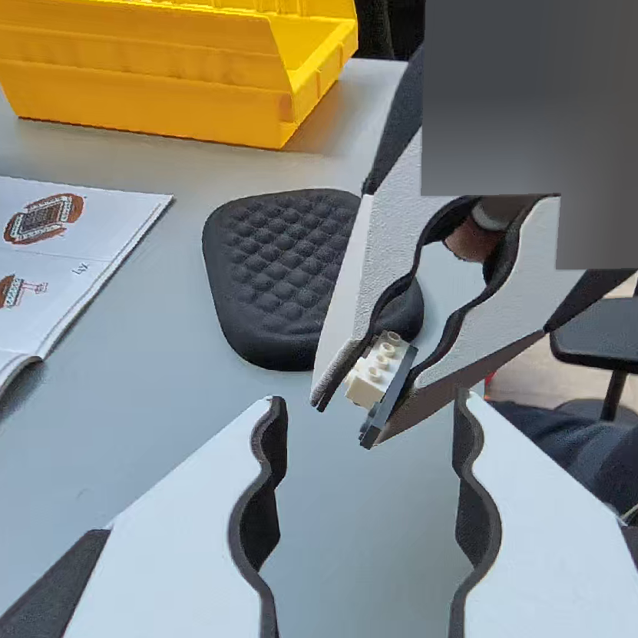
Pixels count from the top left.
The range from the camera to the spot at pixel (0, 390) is 35 cm.
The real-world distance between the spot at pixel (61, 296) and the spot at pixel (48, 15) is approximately 27 cm.
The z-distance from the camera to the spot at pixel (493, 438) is 11 cm.
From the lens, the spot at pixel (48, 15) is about 59 cm away.
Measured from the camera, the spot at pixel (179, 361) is 37 cm away.
